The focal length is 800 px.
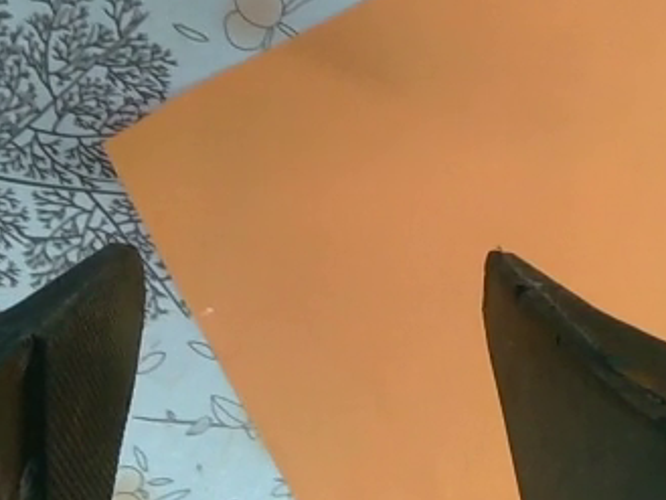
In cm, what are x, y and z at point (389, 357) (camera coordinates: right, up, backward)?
(1.4, -2.7, -20.7)

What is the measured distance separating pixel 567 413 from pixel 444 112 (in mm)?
103

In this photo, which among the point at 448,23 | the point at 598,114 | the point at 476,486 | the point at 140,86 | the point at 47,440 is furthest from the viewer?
the point at 476,486

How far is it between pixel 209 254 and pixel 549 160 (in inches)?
3.57

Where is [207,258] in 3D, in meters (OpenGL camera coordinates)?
(-0.028, -0.002, -0.180)

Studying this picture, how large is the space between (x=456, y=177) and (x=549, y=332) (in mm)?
95

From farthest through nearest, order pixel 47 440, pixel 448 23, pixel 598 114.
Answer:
pixel 598 114 > pixel 448 23 > pixel 47 440

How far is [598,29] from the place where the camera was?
0.20m

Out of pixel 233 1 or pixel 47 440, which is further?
pixel 233 1

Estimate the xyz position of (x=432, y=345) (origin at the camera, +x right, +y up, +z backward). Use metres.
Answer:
(0.025, -0.024, -0.210)

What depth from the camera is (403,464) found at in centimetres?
21.9

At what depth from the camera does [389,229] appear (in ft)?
0.64

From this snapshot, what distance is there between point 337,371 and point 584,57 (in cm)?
10.1

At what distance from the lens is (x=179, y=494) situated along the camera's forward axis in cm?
19.7

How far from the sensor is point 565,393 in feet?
0.33

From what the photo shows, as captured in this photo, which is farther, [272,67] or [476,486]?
[476,486]

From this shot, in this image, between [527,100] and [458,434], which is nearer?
[527,100]

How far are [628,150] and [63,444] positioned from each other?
16.6 centimetres

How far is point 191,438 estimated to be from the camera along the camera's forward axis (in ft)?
0.64

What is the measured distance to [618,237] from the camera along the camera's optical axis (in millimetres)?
221

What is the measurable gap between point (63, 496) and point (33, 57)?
3.48 inches

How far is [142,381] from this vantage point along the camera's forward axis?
0.604 feet

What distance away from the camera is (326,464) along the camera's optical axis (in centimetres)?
21.0
